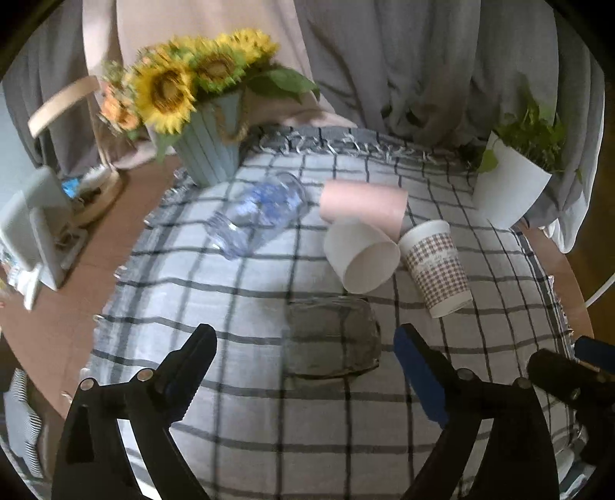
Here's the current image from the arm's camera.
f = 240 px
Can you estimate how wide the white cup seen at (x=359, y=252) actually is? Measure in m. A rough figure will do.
0.08 m.

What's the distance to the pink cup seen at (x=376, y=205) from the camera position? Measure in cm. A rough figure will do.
26 cm.

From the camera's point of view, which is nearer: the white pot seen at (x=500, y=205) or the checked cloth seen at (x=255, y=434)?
The checked cloth.

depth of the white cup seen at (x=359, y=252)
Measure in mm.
206 mm.

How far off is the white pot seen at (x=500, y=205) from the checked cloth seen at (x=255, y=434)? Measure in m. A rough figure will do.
0.49 m.

